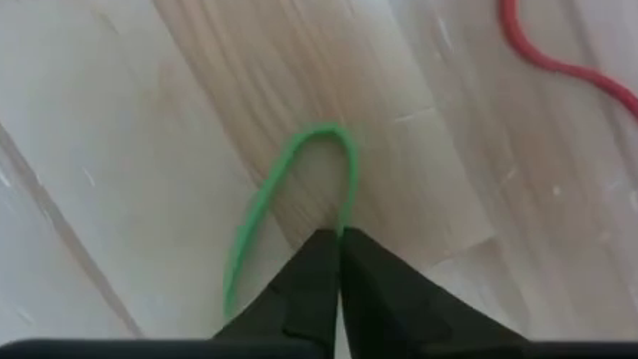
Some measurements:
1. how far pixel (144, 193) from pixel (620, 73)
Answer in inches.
4.0 in
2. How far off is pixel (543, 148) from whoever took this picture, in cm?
10.1 cm
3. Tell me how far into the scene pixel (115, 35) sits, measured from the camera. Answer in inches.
3.5 in
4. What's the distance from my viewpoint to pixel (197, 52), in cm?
9.1 cm
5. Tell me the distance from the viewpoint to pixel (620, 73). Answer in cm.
9.8 cm
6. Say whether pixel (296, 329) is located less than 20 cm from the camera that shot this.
yes
